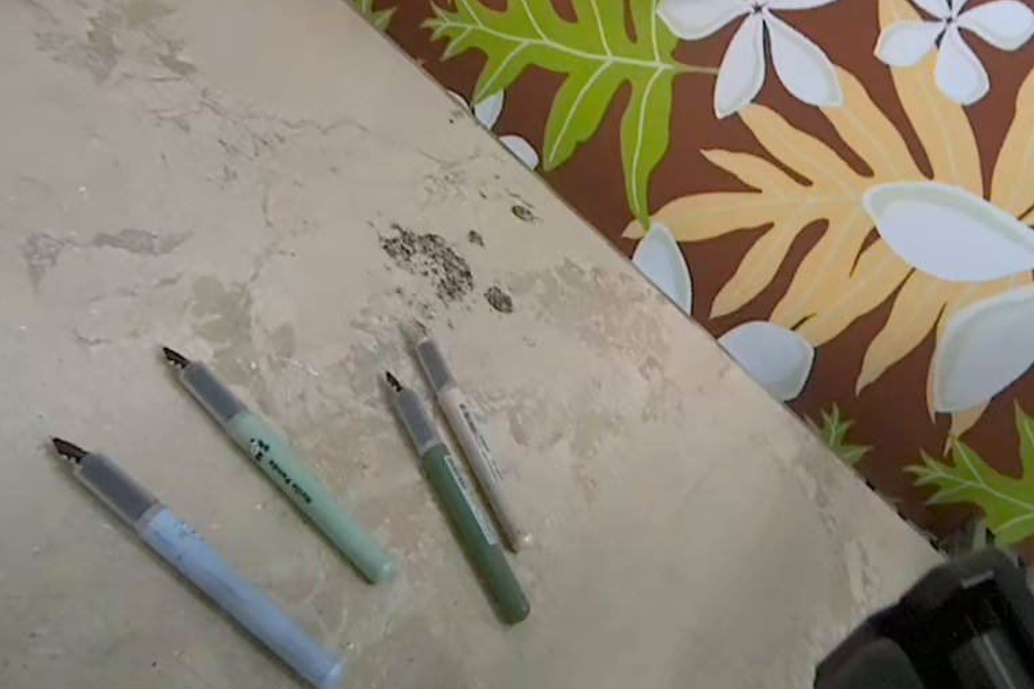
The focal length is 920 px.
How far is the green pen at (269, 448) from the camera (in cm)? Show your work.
Physical span ≈ 11.8 cm
Opposite edges: (178, 352), (391, 577)
Span in pixels = √((391 − 178)² + (577 − 352)²) = 310 px
Depth = focal length × physical span / span in pixels = 920 × 11.8 / 310 = 35.0 cm
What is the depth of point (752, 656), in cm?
44.6
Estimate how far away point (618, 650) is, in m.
0.401
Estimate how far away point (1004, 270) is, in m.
0.620
